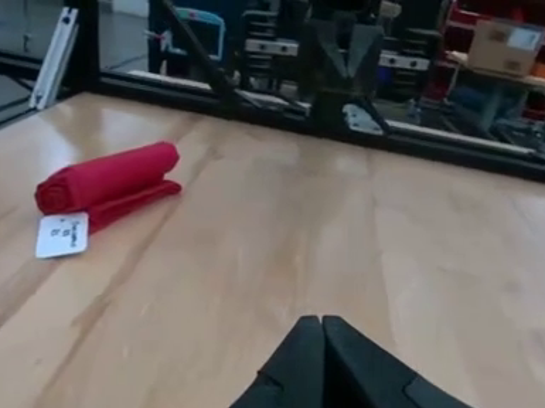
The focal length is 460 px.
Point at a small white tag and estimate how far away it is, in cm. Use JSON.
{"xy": [62, 240], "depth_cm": 31.1}
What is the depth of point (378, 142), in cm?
62.4
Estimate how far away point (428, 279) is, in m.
0.355
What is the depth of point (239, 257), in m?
0.338
